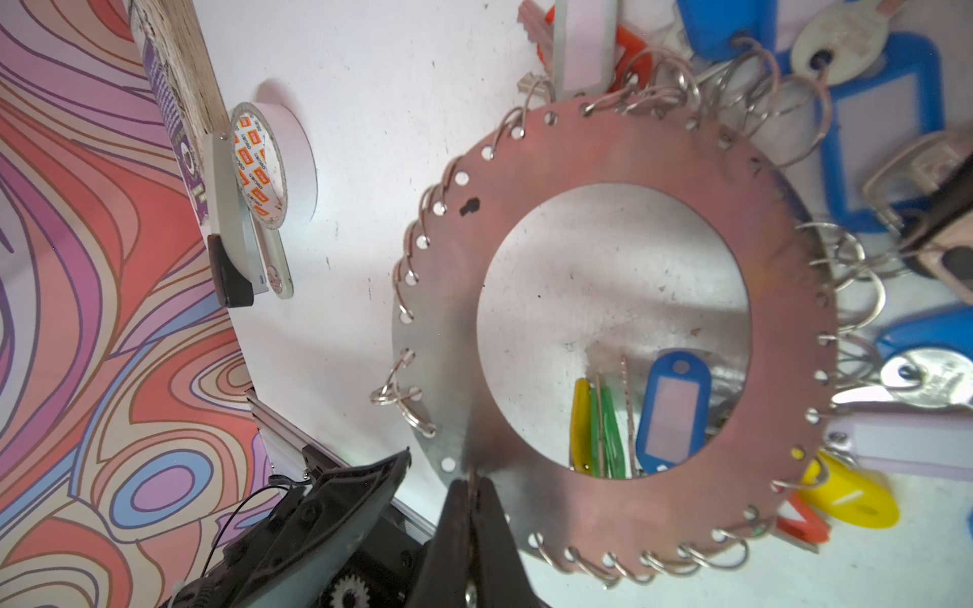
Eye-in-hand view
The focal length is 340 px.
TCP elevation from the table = 0.100 meters
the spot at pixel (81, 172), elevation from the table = 0.087 meters
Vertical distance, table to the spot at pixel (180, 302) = 0.040 meters
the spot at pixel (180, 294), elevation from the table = 0.037 meters
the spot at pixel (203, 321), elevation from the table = 0.022 meters
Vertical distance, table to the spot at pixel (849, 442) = 0.000 meters
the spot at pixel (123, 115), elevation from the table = 0.028 meters
